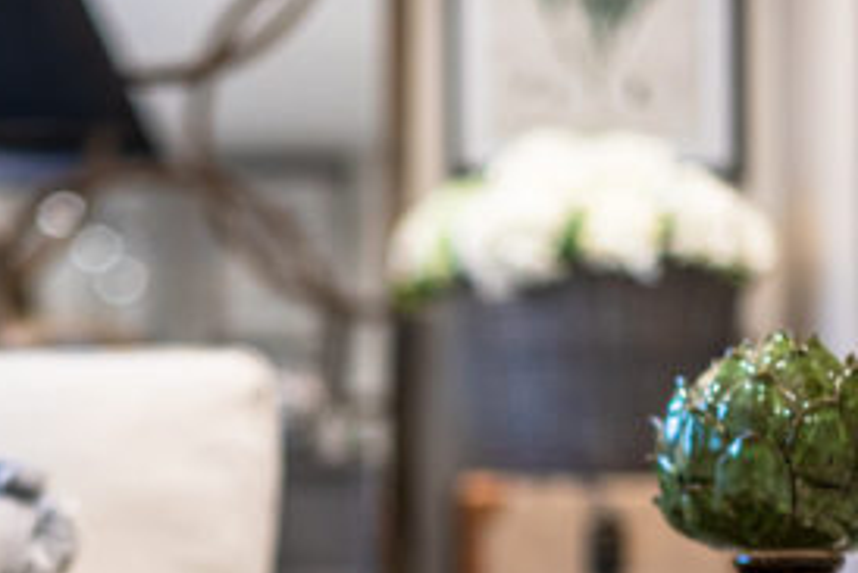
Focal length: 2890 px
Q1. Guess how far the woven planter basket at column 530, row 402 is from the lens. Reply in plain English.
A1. The woven planter basket at column 530, row 402 sits about 3.46 metres away.

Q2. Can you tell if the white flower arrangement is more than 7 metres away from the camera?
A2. Nope.

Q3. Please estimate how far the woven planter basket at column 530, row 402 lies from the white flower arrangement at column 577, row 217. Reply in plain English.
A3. Approximately 0.23 metres.

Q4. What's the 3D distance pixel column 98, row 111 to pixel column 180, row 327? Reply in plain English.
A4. roughly 0.30 metres

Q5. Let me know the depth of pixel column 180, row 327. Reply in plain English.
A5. Looks like 3.71 metres.

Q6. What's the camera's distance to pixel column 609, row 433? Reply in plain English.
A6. About 3.45 metres.

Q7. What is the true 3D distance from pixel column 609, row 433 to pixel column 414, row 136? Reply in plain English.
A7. Roughly 0.53 metres in a straight line.

